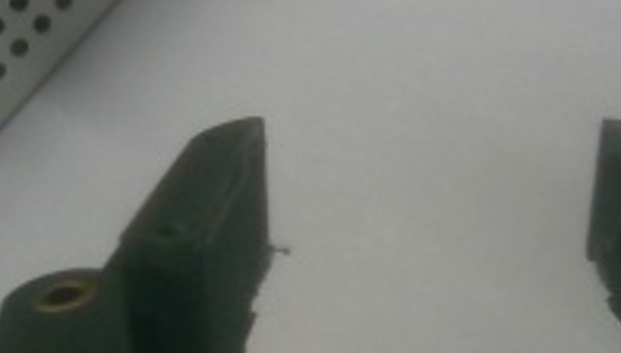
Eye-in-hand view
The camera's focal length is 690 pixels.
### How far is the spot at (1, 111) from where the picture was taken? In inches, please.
13.0 inches.

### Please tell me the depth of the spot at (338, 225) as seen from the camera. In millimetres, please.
239 millimetres.

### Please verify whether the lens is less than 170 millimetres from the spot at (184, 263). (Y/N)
Y.

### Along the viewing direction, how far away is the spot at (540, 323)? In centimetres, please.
19.8 centimetres.

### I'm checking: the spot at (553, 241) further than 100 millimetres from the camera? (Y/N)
Y.

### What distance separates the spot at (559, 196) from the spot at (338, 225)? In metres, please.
0.074 metres.

